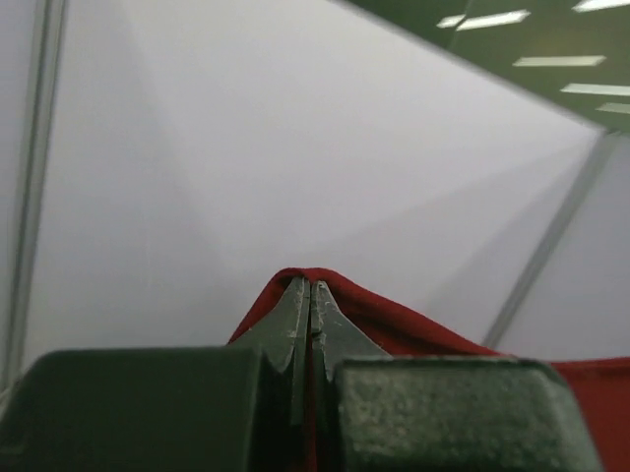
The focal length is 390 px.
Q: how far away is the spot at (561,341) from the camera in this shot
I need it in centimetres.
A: 96.8cm
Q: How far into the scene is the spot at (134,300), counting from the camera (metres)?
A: 0.835m
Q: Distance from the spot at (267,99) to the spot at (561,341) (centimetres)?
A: 92.2cm
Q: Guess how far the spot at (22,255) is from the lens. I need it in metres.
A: 0.714m
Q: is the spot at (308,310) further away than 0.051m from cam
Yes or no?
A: yes
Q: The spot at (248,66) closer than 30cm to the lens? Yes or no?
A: no
